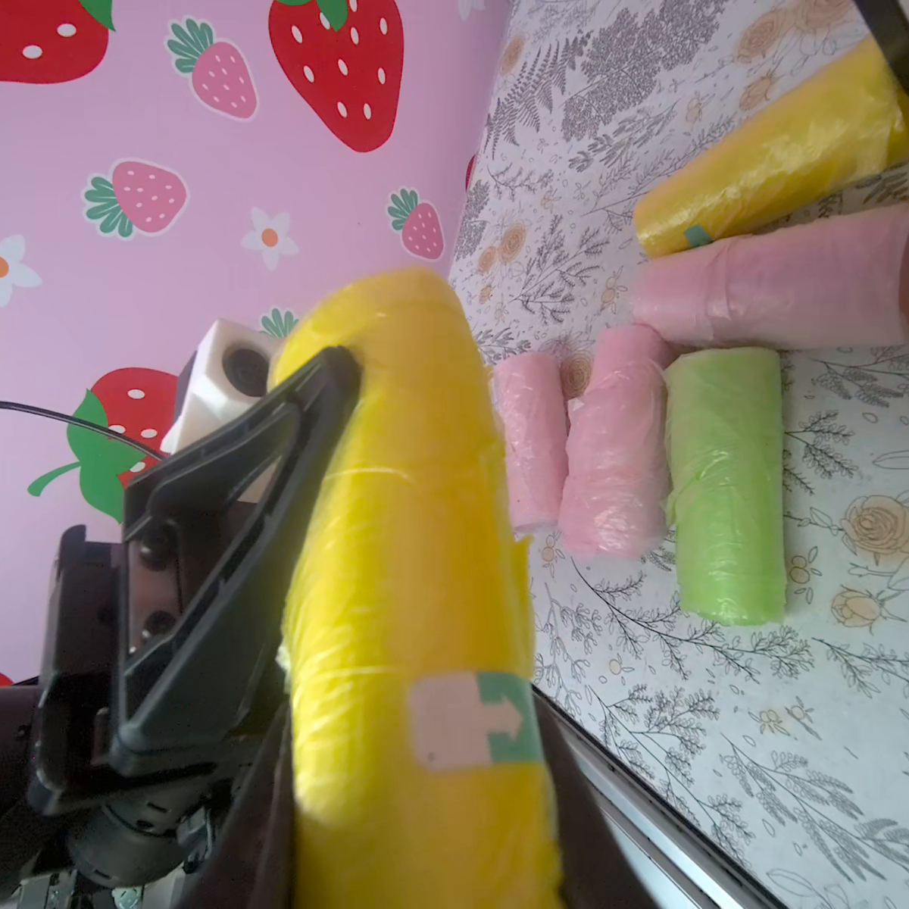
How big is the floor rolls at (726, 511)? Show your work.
True span ~ 13.7 cm
Edges: (722, 348), (729, 625)
Span in the image = sqrt((729 - 722)**2 + (625 - 348)**2) = 277 px
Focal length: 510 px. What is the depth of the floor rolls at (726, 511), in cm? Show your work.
Depth = focal length * true span / span in the image = 510 * 13.7 / 277 = 25.2 cm
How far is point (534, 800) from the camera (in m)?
0.069
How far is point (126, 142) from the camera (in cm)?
50.5
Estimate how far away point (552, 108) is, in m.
0.516
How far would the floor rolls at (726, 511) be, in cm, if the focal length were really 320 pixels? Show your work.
Depth = focal length * true span / span in the image = 320 * 13.7 / 277 = 15.8 cm
